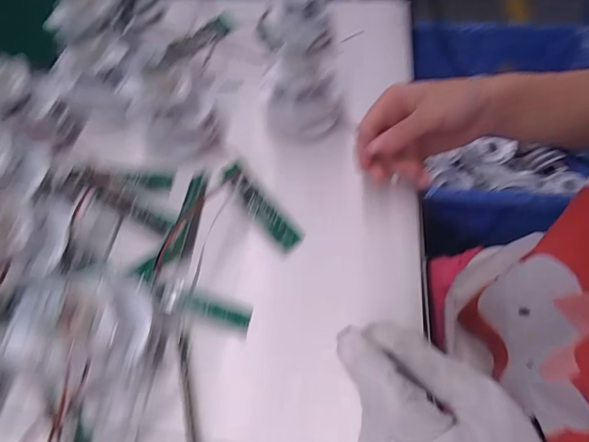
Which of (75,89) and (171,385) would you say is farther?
(75,89)

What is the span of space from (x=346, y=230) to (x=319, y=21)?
0.235 meters

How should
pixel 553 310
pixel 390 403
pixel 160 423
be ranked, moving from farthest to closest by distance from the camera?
pixel 553 310 > pixel 160 423 > pixel 390 403

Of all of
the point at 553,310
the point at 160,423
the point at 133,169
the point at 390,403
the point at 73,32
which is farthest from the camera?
the point at 73,32

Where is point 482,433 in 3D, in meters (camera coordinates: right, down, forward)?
(0.083, 0.094, 0.165)

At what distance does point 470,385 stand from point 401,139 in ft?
0.557

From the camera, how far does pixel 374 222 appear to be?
0.951 feet

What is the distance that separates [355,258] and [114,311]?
0.549 feet

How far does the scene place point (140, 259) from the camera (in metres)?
0.290

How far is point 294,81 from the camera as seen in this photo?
0.993 feet

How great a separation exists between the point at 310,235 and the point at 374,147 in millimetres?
83

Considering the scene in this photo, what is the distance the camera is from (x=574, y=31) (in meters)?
0.715

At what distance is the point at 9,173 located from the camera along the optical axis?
26.8 centimetres

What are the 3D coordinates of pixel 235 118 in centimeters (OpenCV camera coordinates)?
(-6.0, -10.4, 38.1)

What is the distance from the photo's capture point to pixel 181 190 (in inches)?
12.89

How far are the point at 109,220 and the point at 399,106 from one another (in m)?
0.249

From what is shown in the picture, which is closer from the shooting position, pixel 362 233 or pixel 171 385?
pixel 171 385

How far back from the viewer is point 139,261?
289mm

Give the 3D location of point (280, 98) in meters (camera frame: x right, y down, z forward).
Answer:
(-0.012, -0.101, 0.308)

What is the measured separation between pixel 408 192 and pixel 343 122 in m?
0.098

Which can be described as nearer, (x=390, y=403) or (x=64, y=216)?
(x=390, y=403)

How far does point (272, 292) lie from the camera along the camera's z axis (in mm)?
278

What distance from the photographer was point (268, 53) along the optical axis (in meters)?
0.394
